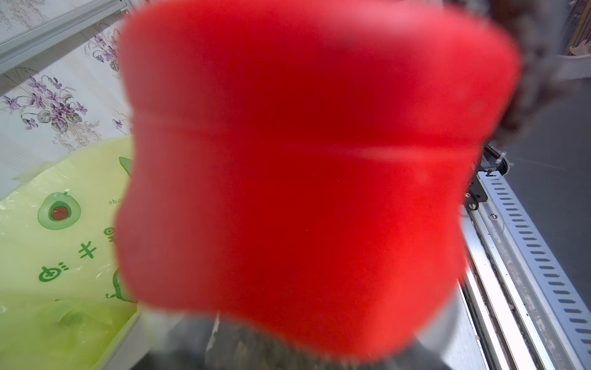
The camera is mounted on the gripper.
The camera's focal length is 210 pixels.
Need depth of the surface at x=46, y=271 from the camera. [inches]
Around 9.8 in.
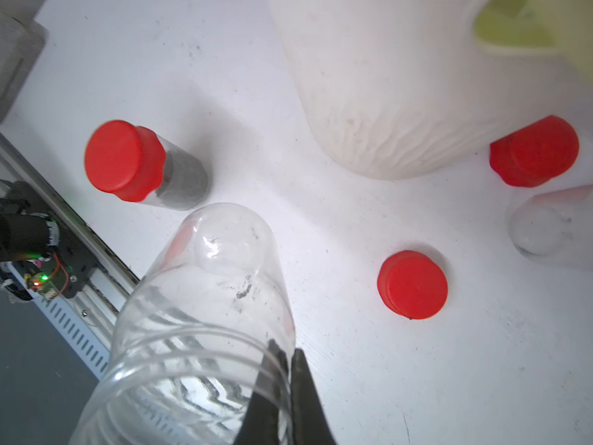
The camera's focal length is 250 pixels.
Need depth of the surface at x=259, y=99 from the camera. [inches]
Around 13.6 in.
